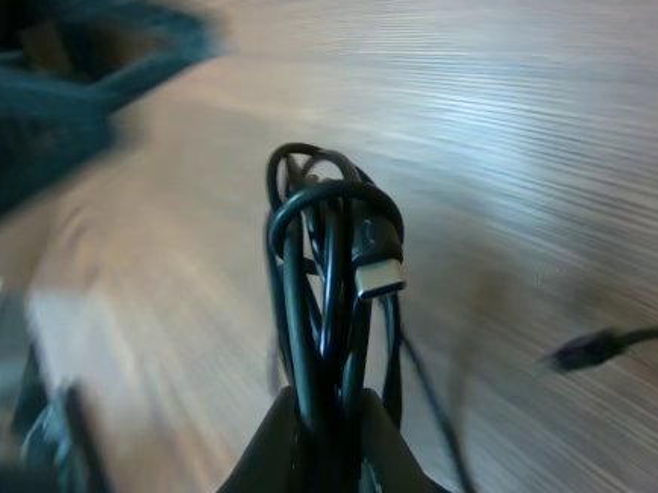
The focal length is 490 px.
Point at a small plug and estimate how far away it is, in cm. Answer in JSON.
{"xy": [592, 348], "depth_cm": 17.8}
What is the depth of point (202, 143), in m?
0.472
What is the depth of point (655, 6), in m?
0.190
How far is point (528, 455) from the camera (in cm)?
18.5
